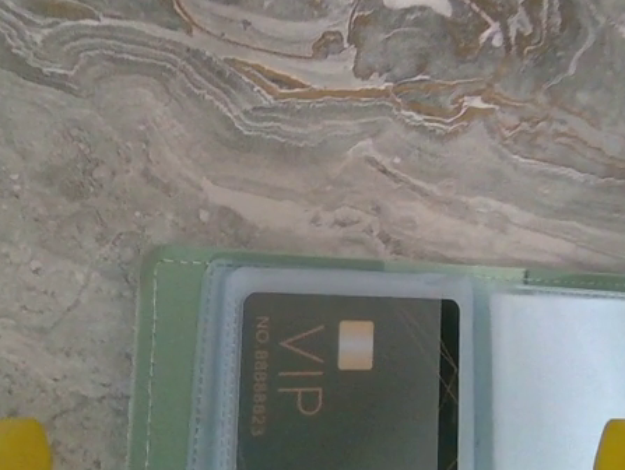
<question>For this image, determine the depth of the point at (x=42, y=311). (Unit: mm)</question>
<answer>116</answer>
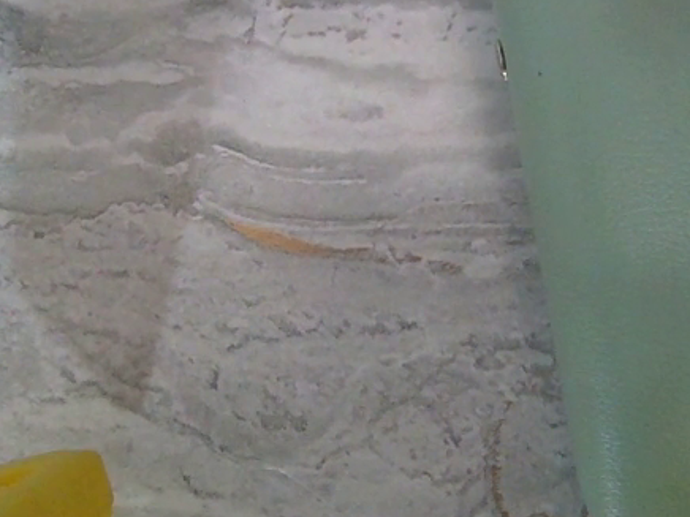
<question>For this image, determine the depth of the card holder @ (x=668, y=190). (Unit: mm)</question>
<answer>78</answer>
